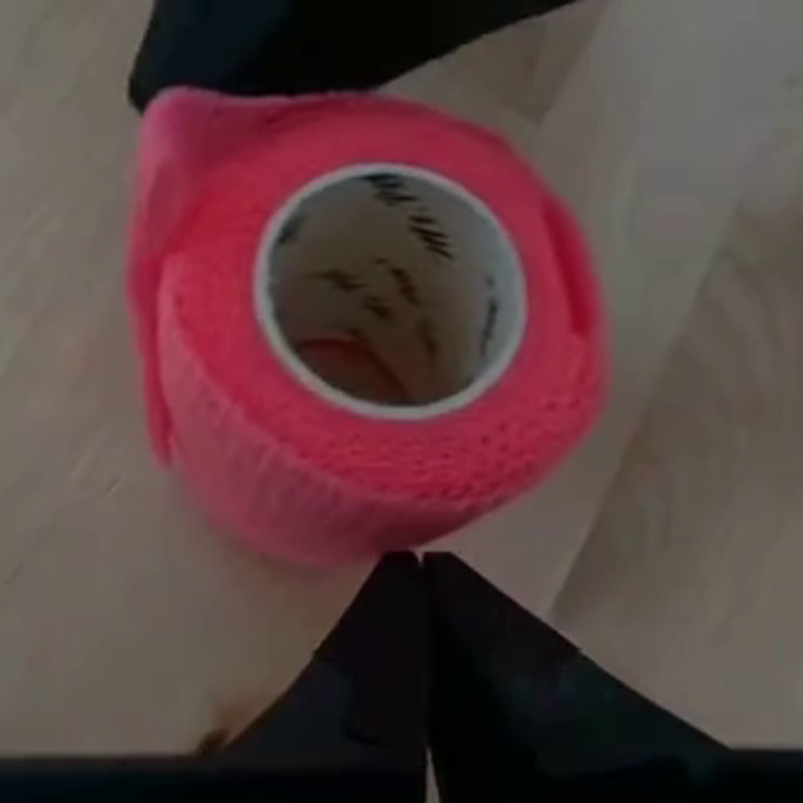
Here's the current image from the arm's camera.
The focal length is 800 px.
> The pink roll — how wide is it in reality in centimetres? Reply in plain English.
About 5.4 centimetres, judging by the image.
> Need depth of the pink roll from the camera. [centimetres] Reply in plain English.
Depth: 10.9 centimetres.
